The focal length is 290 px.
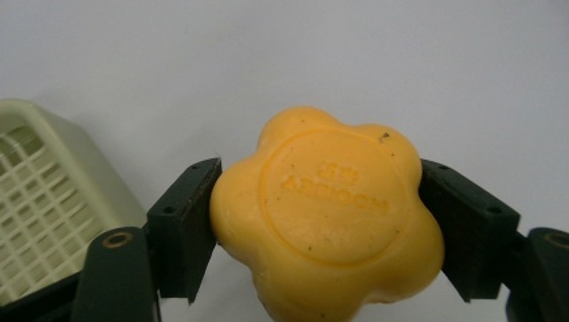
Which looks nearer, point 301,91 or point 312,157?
point 312,157

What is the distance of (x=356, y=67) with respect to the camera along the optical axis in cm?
18.3

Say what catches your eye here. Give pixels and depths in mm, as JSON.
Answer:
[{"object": "tray", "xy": [40, 201], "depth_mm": 145}, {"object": "orange flower-shaped soap bar", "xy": [329, 207], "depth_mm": 66}]

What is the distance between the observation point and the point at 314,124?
0.07m

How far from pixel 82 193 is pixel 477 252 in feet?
0.49

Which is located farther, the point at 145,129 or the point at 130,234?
the point at 145,129

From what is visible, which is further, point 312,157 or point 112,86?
point 112,86

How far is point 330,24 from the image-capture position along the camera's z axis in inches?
7.61

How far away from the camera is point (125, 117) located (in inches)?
6.94

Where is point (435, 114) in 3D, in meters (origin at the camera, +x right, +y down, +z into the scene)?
(0.090, -0.028, 0.173)

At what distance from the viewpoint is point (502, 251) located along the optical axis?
66 mm

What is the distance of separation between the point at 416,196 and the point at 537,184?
0.14 meters

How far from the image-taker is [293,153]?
7.1 centimetres

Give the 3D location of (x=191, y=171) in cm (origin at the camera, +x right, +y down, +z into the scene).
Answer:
(-2.8, 0.3, 8.7)

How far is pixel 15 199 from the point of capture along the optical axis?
0.15 metres

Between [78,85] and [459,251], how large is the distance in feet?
0.72

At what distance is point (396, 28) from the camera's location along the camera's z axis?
0.19m

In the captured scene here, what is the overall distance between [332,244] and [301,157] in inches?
0.84
